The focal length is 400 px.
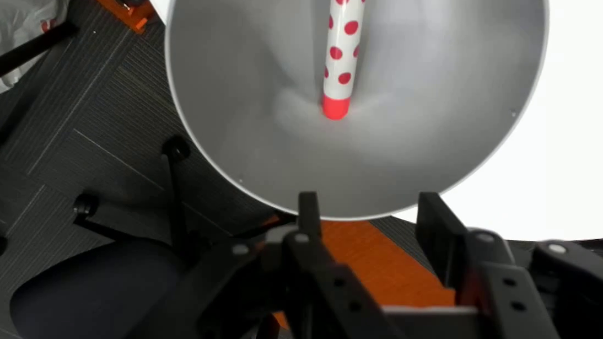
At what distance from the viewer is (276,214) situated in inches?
48.27

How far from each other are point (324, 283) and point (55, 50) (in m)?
1.125

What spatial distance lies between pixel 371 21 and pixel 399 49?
0.024m

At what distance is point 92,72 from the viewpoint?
1.014 m

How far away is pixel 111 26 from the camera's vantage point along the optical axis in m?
0.949

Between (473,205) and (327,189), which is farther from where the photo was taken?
(473,205)

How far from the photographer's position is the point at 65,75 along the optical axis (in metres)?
1.020

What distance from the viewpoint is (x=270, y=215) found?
1.239 meters

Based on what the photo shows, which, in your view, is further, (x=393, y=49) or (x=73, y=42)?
(x=73, y=42)

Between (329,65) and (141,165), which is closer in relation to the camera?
(329,65)

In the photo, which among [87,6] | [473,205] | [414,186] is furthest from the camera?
[87,6]

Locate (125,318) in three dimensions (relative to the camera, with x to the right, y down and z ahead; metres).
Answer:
(-0.370, 0.315, 0.843)

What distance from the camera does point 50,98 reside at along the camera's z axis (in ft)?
3.463

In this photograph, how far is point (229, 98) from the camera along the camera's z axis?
21.0 centimetres

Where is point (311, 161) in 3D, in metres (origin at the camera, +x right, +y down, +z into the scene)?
(0.006, -0.004, 0.234)

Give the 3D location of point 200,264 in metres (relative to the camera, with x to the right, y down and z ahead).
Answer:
(-0.028, 0.026, 0.110)

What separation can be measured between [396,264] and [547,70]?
0.937 meters

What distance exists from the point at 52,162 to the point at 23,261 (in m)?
0.481

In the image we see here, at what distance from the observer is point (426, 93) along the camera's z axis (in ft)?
0.787

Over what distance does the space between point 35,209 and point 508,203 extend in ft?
4.552

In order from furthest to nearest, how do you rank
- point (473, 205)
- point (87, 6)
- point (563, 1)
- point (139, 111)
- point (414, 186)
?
point (139, 111) > point (87, 6) > point (473, 205) > point (563, 1) > point (414, 186)

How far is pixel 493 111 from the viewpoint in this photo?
0.202 m

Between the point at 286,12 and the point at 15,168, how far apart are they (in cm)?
127.7
